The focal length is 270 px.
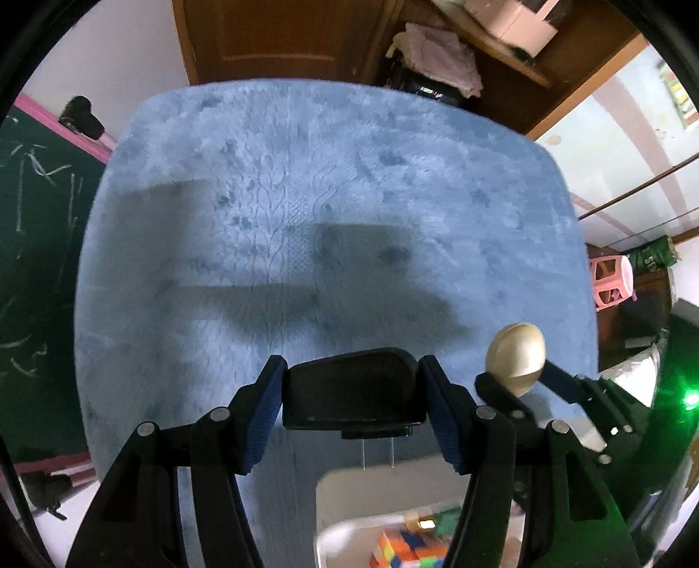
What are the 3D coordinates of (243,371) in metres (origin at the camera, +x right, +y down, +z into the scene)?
(-0.083, 0.061, 0.190)

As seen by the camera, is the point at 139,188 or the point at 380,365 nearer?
the point at 380,365

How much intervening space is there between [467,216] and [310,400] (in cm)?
24.4

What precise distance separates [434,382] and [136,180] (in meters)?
0.306

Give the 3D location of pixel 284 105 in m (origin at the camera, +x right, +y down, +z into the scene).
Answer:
(-0.073, -0.206, 0.238)

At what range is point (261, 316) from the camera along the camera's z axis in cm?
20.0

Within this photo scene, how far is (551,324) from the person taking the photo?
0.260 meters

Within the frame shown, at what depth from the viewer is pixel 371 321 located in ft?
0.713

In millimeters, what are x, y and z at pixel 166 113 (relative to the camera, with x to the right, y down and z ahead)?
(-219, -212, 208)

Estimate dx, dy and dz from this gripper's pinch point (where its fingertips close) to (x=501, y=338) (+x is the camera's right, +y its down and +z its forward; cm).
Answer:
(9.2, -0.7, 1.3)

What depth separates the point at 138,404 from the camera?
0.536ft

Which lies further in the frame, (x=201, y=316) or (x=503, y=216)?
(x=503, y=216)

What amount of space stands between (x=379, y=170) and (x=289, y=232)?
109 mm

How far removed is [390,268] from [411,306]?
38 mm

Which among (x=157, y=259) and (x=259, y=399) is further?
(x=157, y=259)

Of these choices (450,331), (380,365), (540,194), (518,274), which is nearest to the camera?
(380,365)

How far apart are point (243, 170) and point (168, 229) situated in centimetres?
8.7

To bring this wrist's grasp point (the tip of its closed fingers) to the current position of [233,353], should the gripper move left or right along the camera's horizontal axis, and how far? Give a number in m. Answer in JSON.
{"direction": "left", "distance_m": 0.090}

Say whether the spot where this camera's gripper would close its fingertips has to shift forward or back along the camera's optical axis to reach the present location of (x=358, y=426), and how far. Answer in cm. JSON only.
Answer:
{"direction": "back", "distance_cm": 4.1}

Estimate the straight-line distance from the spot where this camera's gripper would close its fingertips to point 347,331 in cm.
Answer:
8.2

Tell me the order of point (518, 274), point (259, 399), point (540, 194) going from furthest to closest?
1. point (540, 194)
2. point (518, 274)
3. point (259, 399)

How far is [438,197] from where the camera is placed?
25.3cm

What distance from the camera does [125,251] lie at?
0.181 metres

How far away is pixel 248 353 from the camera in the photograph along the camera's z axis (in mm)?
194

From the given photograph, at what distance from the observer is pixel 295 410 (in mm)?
94

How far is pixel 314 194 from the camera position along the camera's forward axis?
0.741 feet

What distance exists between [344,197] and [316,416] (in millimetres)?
191
